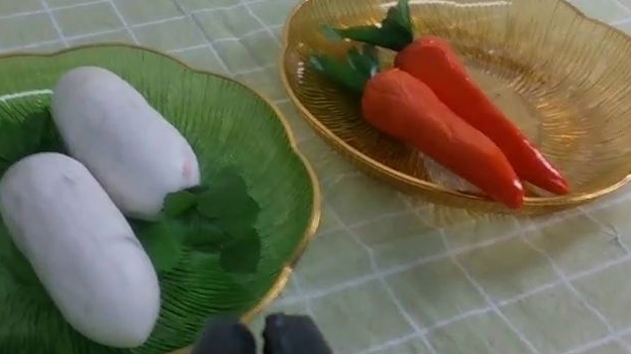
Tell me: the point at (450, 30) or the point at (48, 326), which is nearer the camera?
point at (48, 326)

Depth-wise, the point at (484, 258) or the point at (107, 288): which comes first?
point at (107, 288)

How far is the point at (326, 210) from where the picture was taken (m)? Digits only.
0.536

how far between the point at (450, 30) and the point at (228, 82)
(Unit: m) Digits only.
0.204

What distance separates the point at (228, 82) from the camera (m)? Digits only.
0.556

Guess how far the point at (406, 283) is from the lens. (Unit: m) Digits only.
0.506

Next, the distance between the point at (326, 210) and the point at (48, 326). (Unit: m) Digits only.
0.172

